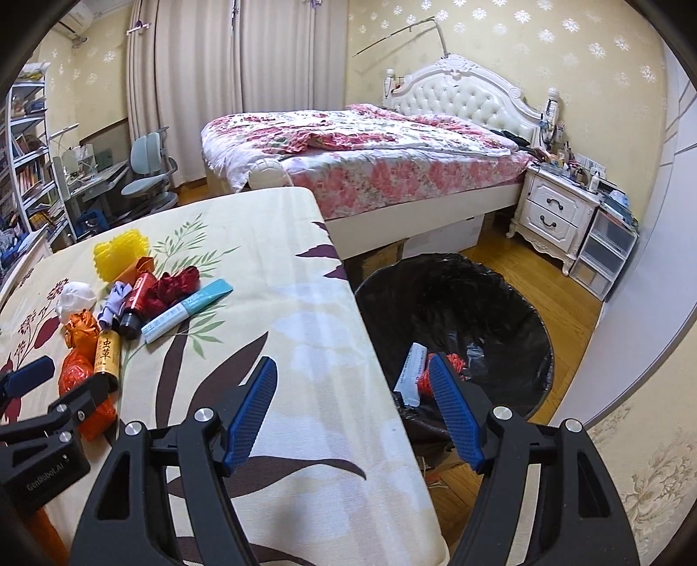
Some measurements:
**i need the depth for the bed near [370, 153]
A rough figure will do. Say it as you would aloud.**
seventy-six centimetres

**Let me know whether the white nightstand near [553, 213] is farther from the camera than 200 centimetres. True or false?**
false

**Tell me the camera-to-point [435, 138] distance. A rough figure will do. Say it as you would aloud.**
one hundred one centimetres

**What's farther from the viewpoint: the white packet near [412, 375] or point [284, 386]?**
the white packet near [412, 375]

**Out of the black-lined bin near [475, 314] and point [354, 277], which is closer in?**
the black-lined bin near [475, 314]

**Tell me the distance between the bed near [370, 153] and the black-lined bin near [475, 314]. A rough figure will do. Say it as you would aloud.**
sixty-one centimetres

